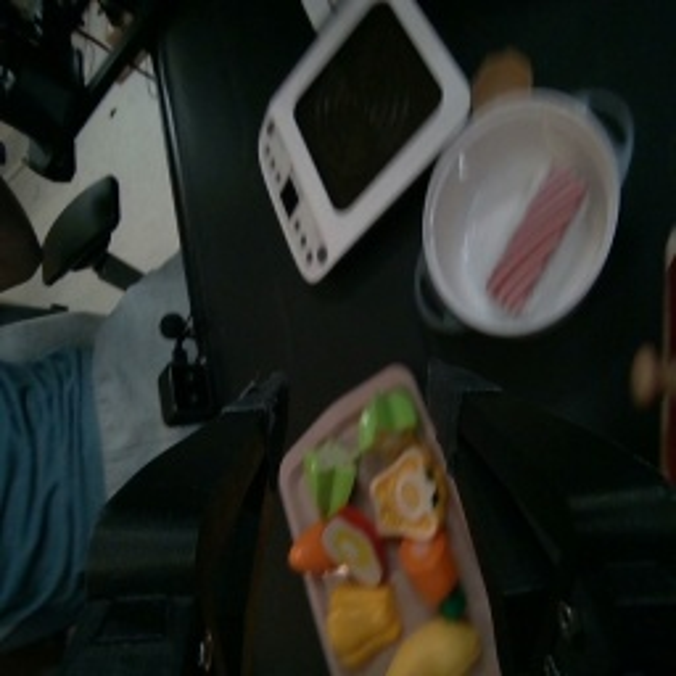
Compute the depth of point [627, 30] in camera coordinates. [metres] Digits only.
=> 0.282
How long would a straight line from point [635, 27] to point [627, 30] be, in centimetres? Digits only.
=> 0.4
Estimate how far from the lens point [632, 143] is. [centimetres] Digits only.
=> 27.2
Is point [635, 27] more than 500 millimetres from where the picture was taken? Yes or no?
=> no
